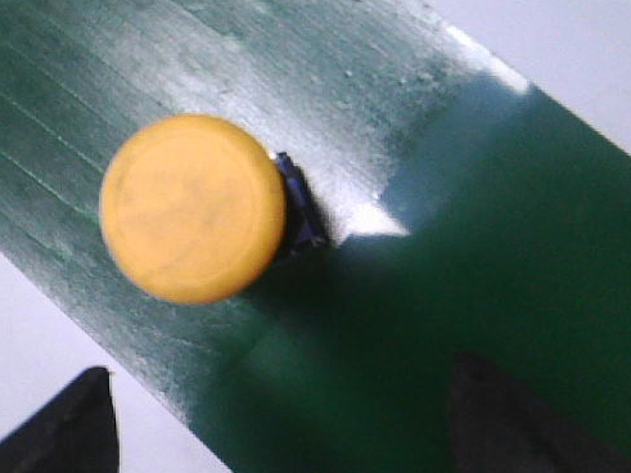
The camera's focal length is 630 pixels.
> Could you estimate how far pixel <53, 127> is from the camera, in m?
0.206 metres
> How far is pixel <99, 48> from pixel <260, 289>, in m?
0.096 metres
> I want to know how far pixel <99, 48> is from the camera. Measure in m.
0.206 metres
